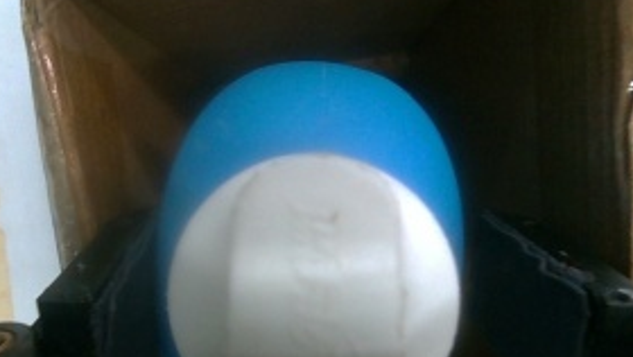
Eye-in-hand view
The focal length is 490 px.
From this vantage point, how far off is the surface at (84, 270) in m? Return JSON. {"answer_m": 0.07}
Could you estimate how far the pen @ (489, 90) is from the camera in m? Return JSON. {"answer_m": null}
How far is it from the box @ (120, 105) over to the surface at (337, 337) in m? Return JSON. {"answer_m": 0.08}
